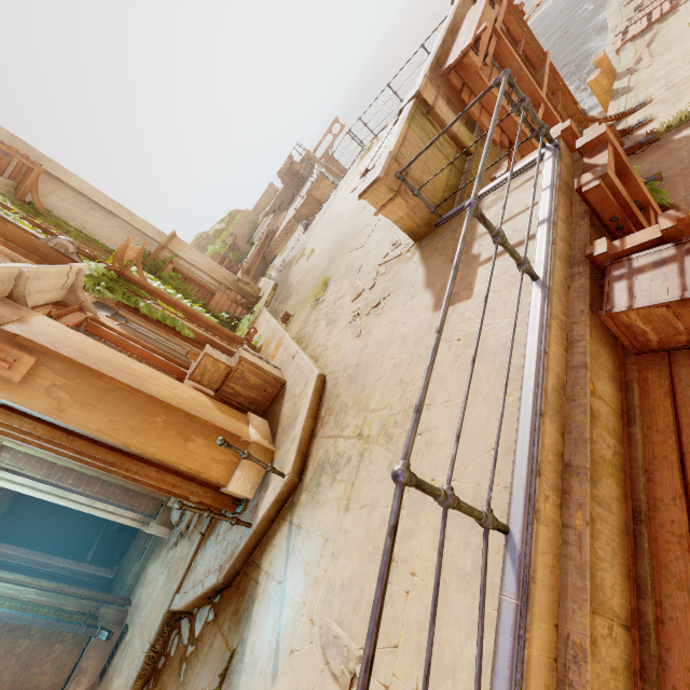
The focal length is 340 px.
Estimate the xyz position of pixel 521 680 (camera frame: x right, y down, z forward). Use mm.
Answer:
(873, 1663, 1708)

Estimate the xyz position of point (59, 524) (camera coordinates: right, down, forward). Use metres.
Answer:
(-9.93, 6.25, 12.02)

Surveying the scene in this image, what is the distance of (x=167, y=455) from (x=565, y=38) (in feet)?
111

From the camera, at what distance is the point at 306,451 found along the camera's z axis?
471cm

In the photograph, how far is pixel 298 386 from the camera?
5.90 metres

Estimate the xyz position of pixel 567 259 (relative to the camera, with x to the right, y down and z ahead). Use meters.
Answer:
(2.07, -0.80, 3.21)

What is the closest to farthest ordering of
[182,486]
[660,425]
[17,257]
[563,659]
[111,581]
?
[563,659], [660,425], [182,486], [17,257], [111,581]

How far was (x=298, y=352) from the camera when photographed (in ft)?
22.5

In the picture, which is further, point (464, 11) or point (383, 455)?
point (464, 11)

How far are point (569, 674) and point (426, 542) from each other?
974 mm

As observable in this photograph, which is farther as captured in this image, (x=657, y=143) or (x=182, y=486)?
(x=657, y=143)

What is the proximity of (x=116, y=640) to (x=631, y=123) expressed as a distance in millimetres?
16356

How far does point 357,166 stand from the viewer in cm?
1452

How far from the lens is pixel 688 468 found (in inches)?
95.3

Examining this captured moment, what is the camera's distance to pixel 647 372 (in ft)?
9.56

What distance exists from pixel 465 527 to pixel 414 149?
5494 mm

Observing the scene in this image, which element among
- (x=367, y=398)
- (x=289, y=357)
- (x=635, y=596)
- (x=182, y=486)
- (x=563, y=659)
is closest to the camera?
(x=563, y=659)

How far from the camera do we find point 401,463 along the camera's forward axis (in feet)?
5.67

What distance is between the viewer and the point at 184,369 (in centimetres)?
734

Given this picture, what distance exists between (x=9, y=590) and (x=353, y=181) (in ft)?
46.9

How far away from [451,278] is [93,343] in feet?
16.5

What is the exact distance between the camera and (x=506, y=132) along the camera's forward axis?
7020 millimetres

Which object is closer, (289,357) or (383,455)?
(383,455)
